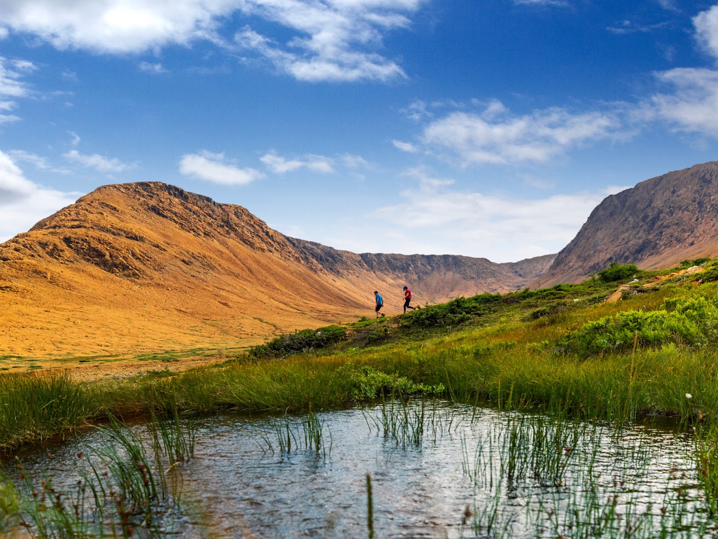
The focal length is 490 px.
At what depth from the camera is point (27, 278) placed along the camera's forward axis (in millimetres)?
55571

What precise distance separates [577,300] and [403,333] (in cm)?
737

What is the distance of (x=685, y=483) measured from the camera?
4.77m

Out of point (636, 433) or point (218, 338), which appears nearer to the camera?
point (636, 433)

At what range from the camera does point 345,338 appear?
77.5 ft

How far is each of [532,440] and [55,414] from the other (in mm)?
6999

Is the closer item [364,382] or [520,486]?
[520,486]

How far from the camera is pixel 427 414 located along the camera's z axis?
8.16 metres

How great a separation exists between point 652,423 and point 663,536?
4.16m

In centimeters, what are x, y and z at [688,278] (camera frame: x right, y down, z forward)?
(1161, 33, 1830)

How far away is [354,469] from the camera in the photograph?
17.9 ft

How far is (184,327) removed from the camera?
5623 centimetres

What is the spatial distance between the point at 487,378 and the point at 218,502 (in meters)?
6.44

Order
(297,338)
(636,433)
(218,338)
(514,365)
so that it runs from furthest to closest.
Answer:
(218,338)
(297,338)
(514,365)
(636,433)

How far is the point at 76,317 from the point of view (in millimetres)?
46993

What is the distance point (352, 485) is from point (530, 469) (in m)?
1.89

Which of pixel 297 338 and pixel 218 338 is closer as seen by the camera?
pixel 297 338

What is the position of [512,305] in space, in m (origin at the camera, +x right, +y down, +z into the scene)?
(7.28, 1.74, 24.15)

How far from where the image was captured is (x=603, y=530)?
371 cm

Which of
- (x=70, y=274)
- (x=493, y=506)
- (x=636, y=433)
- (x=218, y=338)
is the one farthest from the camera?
(x=70, y=274)

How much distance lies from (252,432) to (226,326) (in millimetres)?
57047

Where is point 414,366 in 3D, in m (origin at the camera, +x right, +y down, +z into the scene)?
(1.31, 2.35, 12.05)

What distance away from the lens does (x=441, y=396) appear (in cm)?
1007
